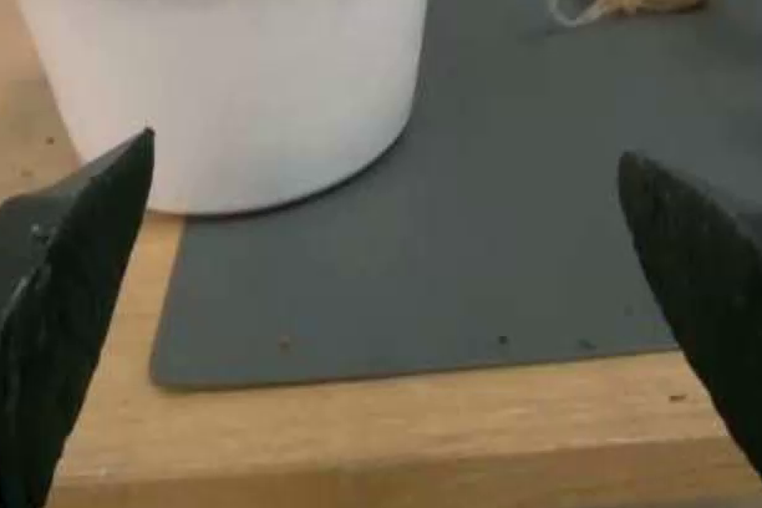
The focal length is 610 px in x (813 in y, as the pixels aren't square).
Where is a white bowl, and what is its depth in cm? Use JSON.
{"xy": [232, 6], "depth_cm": 22.0}
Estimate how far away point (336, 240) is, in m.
0.256
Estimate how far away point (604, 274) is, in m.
0.233
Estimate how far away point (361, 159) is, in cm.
28.4
